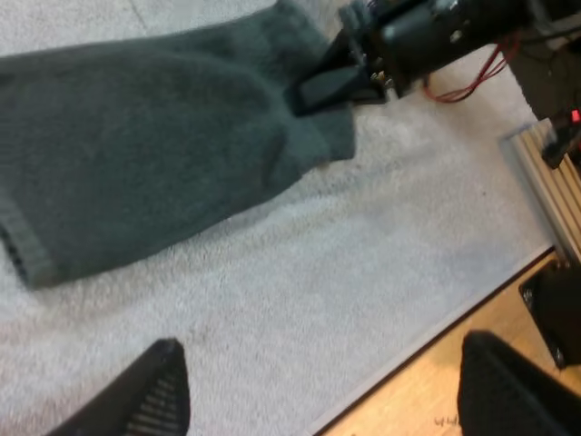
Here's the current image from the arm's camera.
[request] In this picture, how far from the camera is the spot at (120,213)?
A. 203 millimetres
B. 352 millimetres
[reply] B
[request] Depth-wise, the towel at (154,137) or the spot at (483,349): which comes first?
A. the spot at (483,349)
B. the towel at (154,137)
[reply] A
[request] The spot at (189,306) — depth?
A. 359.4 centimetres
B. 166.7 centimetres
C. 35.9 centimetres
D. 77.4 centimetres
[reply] C
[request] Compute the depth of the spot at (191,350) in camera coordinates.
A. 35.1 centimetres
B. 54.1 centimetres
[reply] A
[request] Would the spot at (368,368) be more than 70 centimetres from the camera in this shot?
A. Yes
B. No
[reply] B
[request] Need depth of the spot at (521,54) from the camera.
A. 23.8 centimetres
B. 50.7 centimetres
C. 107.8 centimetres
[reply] C
